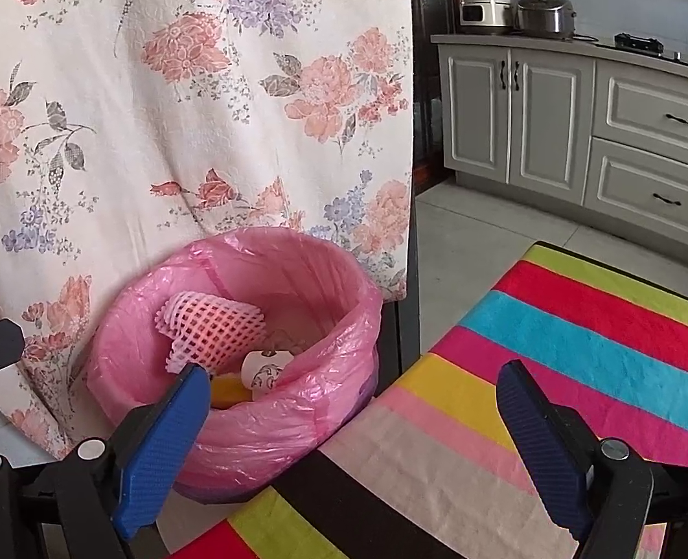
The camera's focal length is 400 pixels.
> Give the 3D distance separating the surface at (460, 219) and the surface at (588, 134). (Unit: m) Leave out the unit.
0.697
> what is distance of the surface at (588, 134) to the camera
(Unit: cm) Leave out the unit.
130.8
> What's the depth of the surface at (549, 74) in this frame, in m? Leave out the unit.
1.299
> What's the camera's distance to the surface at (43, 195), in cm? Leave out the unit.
27.5
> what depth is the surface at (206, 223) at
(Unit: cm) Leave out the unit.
42.6
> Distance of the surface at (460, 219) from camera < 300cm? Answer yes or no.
Yes.
